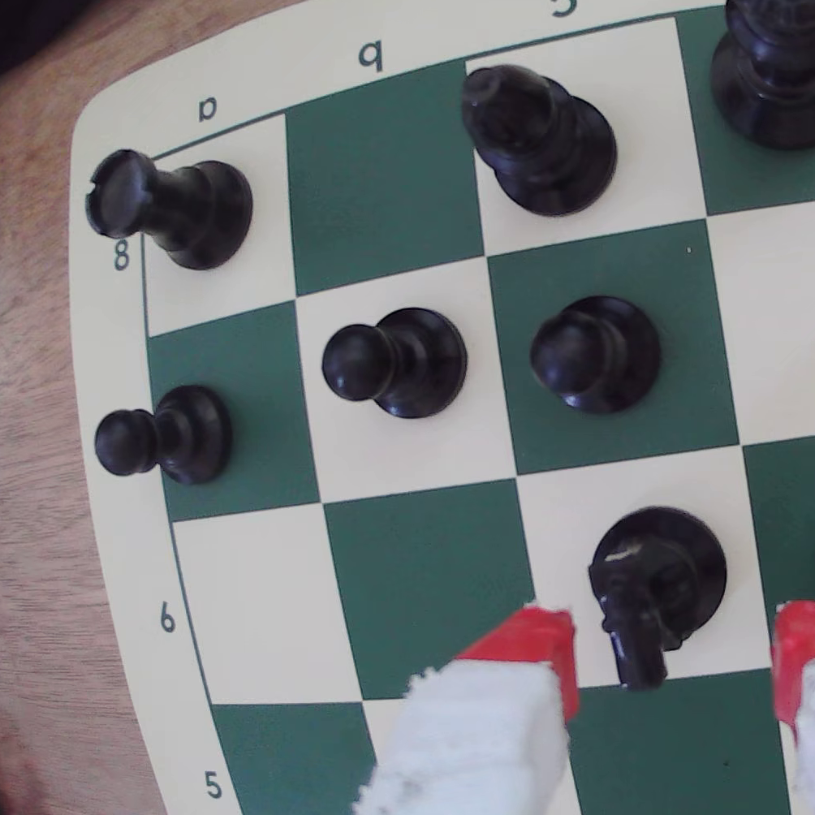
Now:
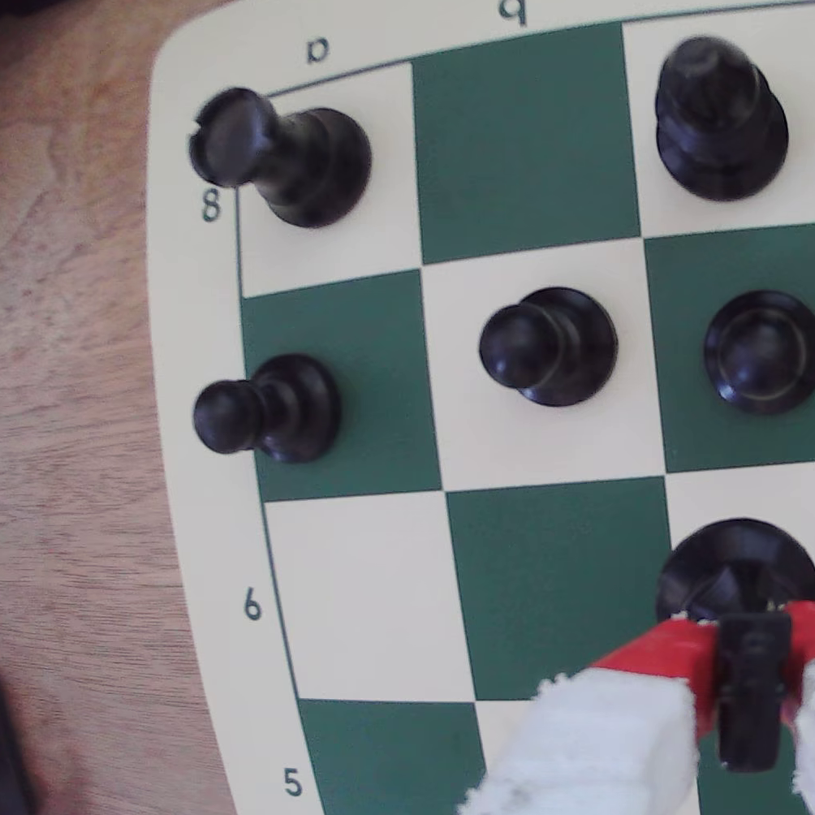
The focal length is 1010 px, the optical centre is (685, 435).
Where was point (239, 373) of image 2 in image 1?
[144, 404]
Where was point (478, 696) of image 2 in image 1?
[364, 696]
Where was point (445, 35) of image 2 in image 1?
[313, 86]
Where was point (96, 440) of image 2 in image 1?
[34, 474]
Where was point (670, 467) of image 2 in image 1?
[521, 470]
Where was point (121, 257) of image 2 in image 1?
[49, 307]
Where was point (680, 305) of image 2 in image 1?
[521, 316]
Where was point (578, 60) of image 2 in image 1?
[426, 98]
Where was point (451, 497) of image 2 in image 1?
[328, 508]
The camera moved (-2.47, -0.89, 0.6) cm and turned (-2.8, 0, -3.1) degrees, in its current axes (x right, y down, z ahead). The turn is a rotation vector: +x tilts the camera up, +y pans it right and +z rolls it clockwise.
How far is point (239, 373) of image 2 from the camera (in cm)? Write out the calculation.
Match in image 1: (144, 404)
Lens distortion: too large to triangulate
Depth by eye ≈ 16.5 cm
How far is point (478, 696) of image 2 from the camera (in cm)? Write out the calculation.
Match in image 1: (364, 696)
Lens distortion: too large to triangulate
Depth by eye ≈ 16.6 cm
